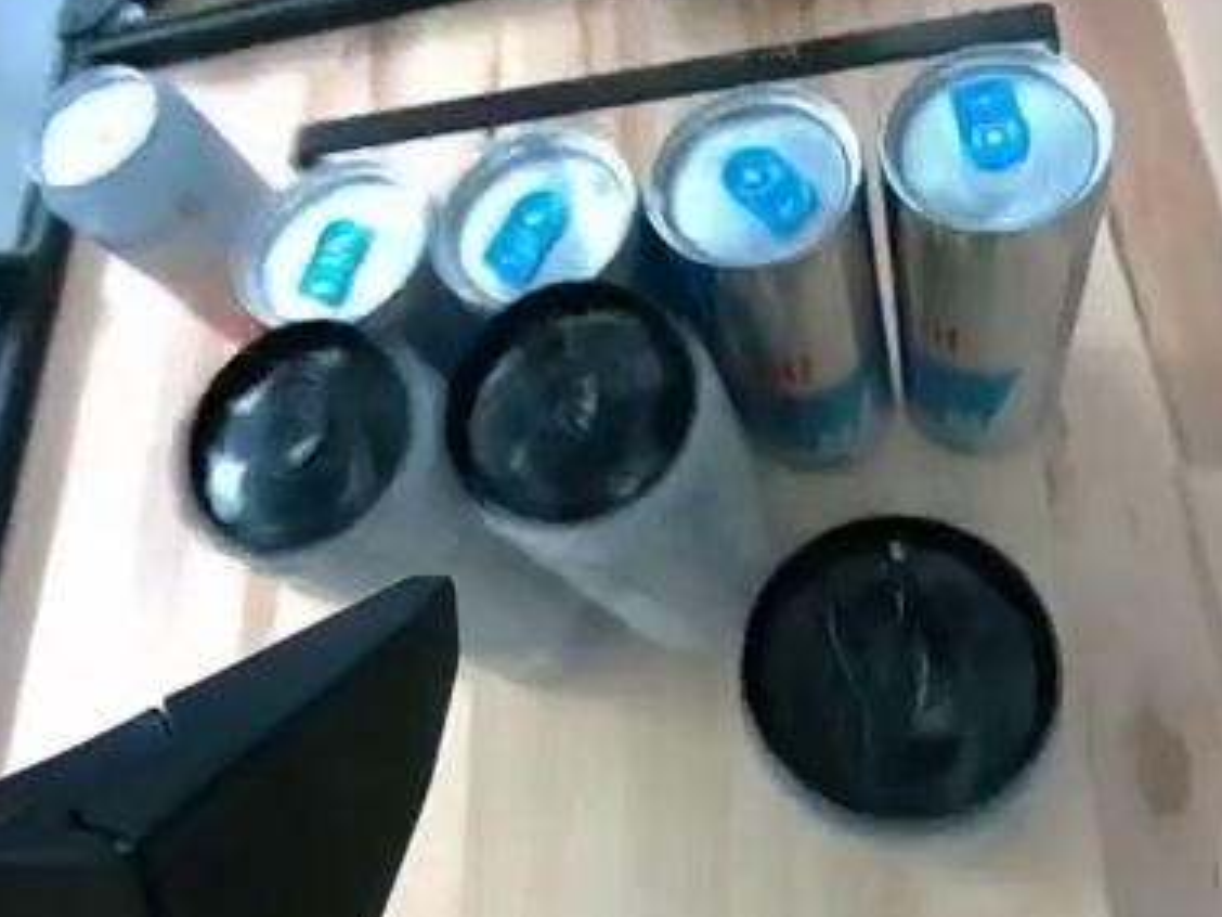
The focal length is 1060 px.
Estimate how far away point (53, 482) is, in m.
0.480
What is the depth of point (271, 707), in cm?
7.5
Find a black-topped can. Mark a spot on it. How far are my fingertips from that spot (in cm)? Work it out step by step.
Where the fingertips would meet: pixel (822, 625), depth ~ 11.0 cm
Black-topped can: pixel (905, 658), depth ~ 17.8 cm
Ahead = object depth - fingertip depth = 17.8 - 11.0 = 6.8 cm
Right of the fingertips ~ 2.0 cm
Down from the fingertips ~ 1.8 cm
Total distance = sqrt(ahead**2 + right**2 + down**2) = sqrt(6.8**2 + 2.0**2 + 1.8**2) = 7.3 cm
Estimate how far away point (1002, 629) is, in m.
0.177
